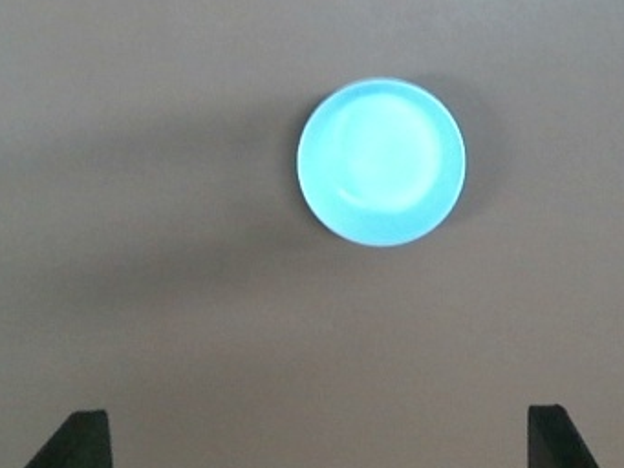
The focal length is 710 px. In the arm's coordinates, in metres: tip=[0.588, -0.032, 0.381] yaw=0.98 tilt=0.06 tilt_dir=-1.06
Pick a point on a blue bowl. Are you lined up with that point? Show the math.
Blue bowl: at (381, 150)
Spot straight below the gripper: (360, 156)
Error right in the image ≈ 0.015 m
Error up in the image ≈ 0.004 m
Image right, in the arm's axes = (cos(yaw), sin(yaw)) = (cos(0.98), sin(0.98)) = (0.557, 0.830)
Image up, in the arm's axes = (-sin(yaw), cos(yaw)) = (-0.830, 0.557)
Move = error right × image right + error up × image up = 0.015 × (0.557, 0.830) + 0.004 × (-0.830, 0.557) = (0.005, 0.015) m
Goal = tip + move = (0.588, -0.032) + (0.005, 0.015) = (0.593, -0.017) m
Length of the move = √(0.005² + 0.015²) = 0.016 m
Lined up (within 0.02 m)? 0.016 < 0.02, so yes
